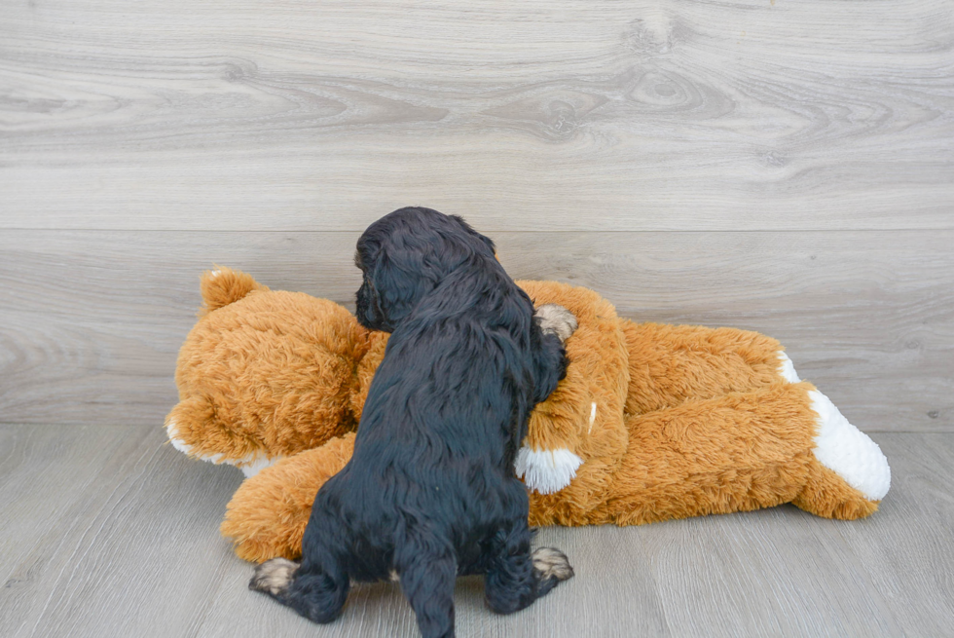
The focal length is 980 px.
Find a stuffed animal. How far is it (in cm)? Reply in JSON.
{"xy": [574, 439], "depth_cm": 76.8}
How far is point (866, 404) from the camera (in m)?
0.972
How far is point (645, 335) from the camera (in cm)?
88.2
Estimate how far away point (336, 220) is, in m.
0.911
